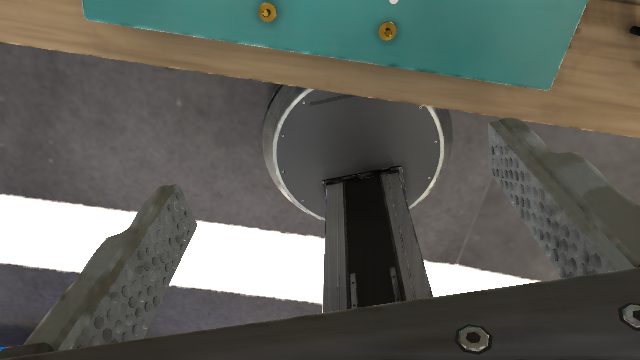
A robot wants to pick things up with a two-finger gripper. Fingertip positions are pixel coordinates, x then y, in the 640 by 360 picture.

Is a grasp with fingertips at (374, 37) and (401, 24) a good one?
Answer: Yes

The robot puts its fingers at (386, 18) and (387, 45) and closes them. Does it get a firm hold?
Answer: Yes

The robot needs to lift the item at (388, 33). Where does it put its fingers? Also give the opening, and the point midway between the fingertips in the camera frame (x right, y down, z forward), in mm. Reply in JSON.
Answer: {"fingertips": [[373, 40], [402, 21]], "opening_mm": 30, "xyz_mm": [62, -136, 382]}

